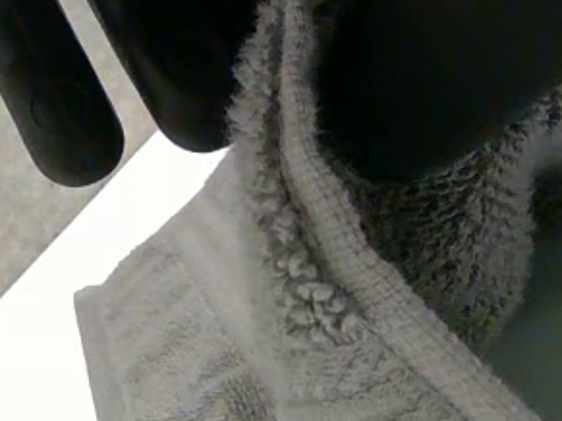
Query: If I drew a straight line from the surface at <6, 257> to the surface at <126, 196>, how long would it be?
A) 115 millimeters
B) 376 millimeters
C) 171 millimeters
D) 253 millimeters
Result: A)
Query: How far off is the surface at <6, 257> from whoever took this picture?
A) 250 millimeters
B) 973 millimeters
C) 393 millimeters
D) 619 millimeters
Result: D)
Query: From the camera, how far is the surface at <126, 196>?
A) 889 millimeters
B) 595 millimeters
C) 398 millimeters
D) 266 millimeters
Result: B)
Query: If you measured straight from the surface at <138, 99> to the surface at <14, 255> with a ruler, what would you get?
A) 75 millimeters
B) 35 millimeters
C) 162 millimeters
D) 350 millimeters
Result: C)
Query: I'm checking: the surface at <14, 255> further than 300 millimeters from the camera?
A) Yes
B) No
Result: A)
